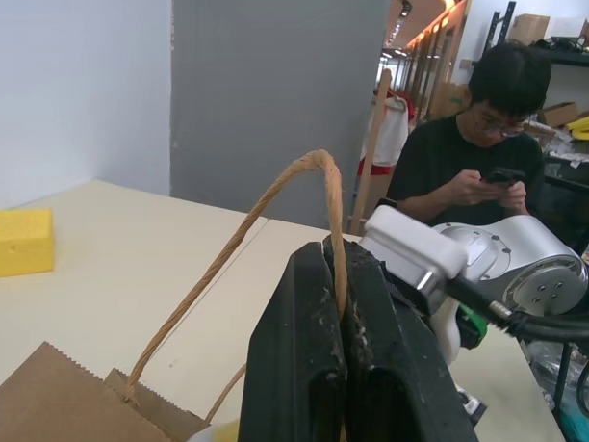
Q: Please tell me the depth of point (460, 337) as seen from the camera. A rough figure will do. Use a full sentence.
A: The camera sees point (460, 337) at a depth of 8 in.
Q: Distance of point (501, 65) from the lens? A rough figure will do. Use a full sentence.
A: The distance between the lens and point (501, 65) is 33 in.
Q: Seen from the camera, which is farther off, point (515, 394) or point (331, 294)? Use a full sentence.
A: Between point (331, 294) and point (515, 394), the one that lies farther from the camera is point (515, 394).
